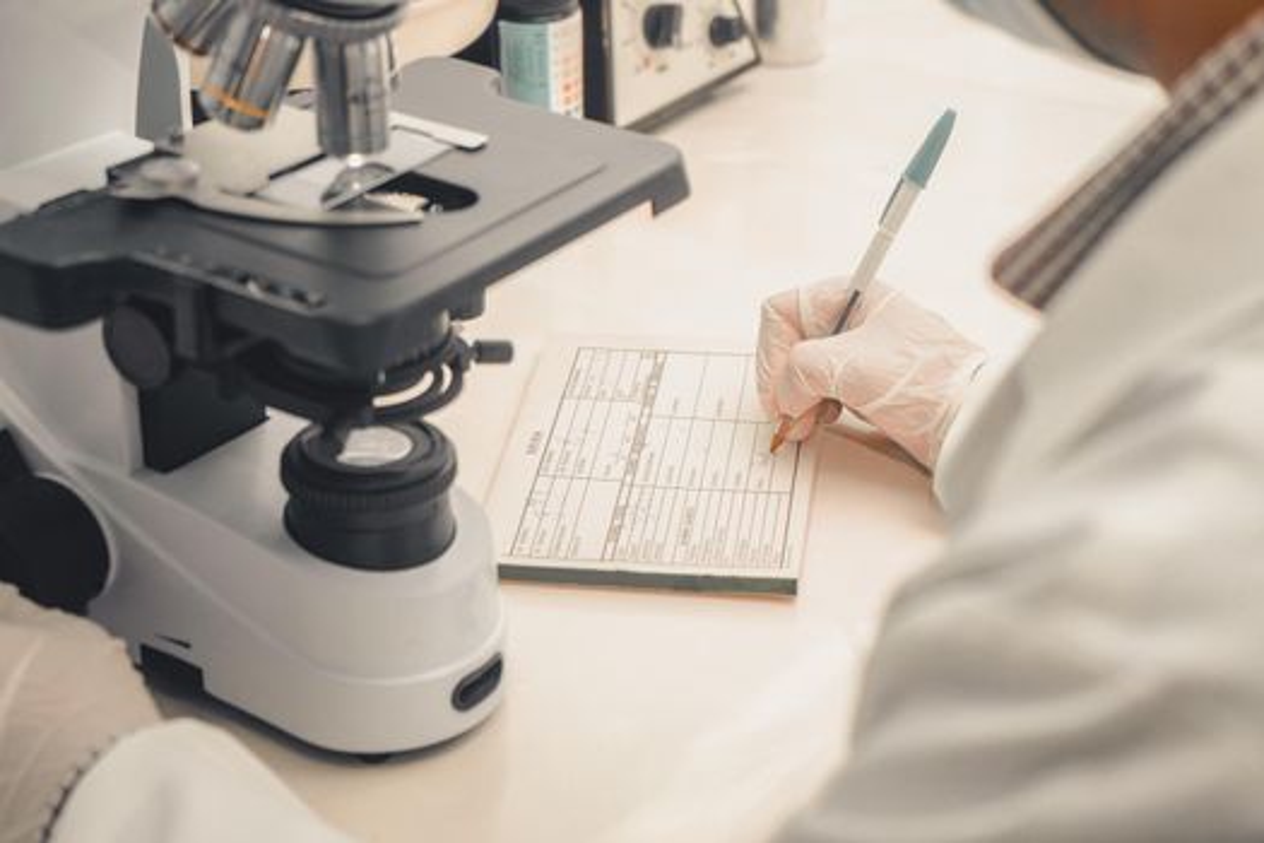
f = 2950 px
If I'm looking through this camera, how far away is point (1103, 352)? 68.8 centimeters
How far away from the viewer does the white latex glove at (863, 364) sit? 107.7 centimeters
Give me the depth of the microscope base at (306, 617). 94.0 centimeters
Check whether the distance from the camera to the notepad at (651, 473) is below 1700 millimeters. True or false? true
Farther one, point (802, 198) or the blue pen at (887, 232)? point (802, 198)
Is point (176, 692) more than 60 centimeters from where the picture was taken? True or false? true
